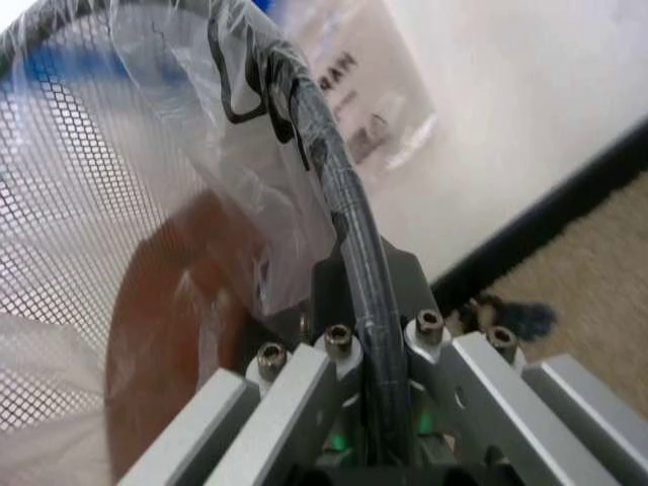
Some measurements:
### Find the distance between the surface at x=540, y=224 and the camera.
41.9 centimeters

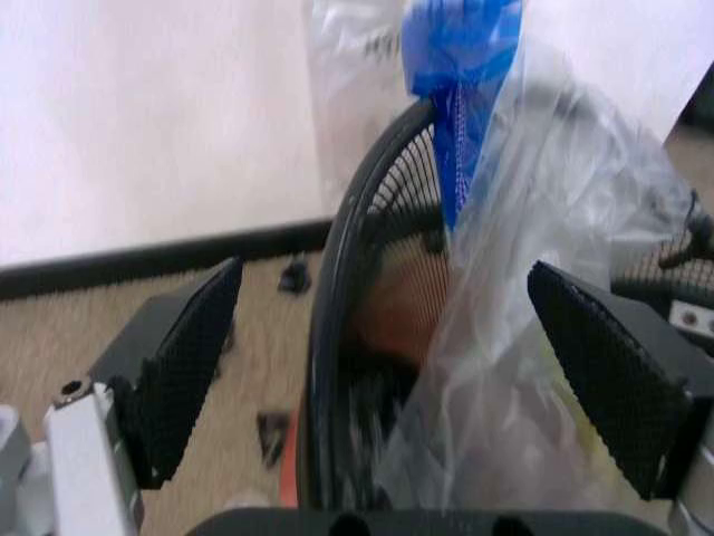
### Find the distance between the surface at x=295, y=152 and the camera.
50.1 centimeters

